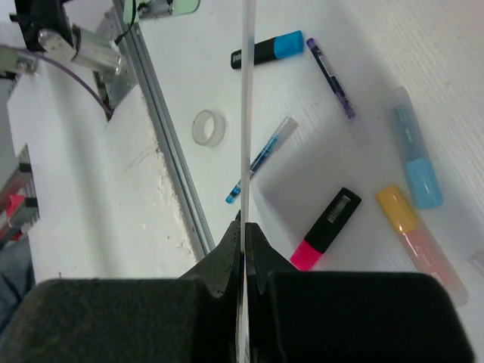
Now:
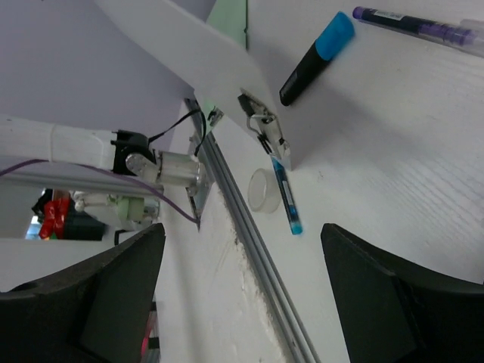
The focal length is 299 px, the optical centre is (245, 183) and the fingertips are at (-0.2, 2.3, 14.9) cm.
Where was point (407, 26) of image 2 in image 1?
[331, 84]
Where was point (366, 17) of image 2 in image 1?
[314, 52]
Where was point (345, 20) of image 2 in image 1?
[301, 39]
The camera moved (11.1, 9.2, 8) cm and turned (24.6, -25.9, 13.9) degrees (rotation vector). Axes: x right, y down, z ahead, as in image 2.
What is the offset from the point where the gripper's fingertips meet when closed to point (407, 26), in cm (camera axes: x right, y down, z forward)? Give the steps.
Same point in image 1: (331, 84)
Lens distortion: small
With the camera's turn undone = (331, 84) rotated by (-24.6, 25.9, -13.9) degrees = (481, 169)
Disparity in y = 169 − 26 = 143 px
Pixels from centre = 169 − 183 = -14 px
Depth = (focal length × move down − pixels from centre × move ahead) / disparity = (299 × 9.2 − (-14) × 8) / 143 = (2750.8 − (-112)) / 143 = 2862.8 / 143 = 20.0 cm
Right of the camera ≈ 11.0 cm
Down from the camera ≈ -10.7 cm
Offset = (right, down, depth) − fingertips = (11.0, -10.7, 20.0) − (-0.2, 2.3, 14.9) = (11.2, -13.0, 5.1) cm
Would the fingertips close on that exact spot? no
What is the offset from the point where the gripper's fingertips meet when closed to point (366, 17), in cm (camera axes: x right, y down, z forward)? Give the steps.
Same point in image 1: (314, 52)
Lens distortion: small
With the camera's turn undone = (314, 52) rotated by (-24.6, 25.9, -13.9) degrees = (443, 146)
Disparity in y = 146 − 17 = 129 px
Pixels from centre = 146 − 183 = -37 px
Depth = (focal length × move down − pixels from centre × move ahead) / disparity = (299 × 9.2 − (-37) × 8) / 129 = (2750.8 − (-296)) / 129 = 3046.8 / 129 = 23.6 cm
Right of the camera ≈ 9.7 cm
Down from the camera ≈ -13.4 cm
Offset = (right, down, depth) − fingertips = (9.7, -13.4, 23.6) − (-0.2, 2.3, 14.9) = (9.9, -15.7, 8.7) cm
Would the fingertips close on that exact spot? no
